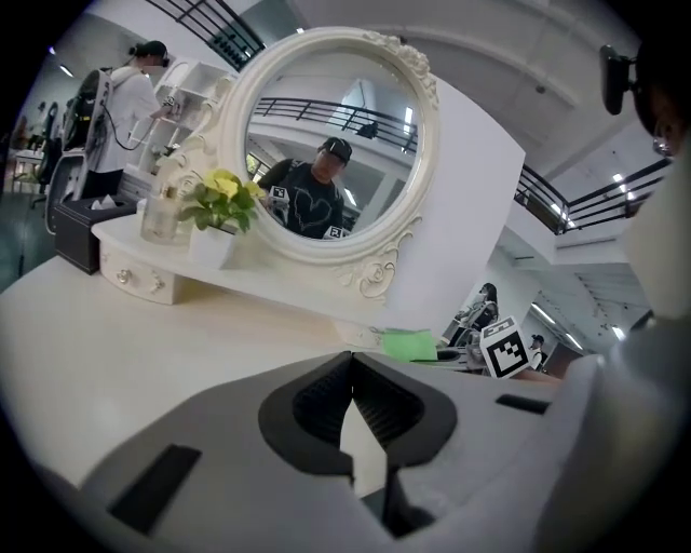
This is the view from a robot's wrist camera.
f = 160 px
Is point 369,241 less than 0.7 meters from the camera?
Yes
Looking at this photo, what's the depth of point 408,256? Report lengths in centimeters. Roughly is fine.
Approx. 57 centimeters
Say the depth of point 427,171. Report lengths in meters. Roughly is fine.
Approx. 0.42 meters
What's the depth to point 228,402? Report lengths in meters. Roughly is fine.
Approx. 0.04 meters
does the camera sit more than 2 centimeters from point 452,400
Yes
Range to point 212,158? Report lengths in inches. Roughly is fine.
Approx. 8 inches
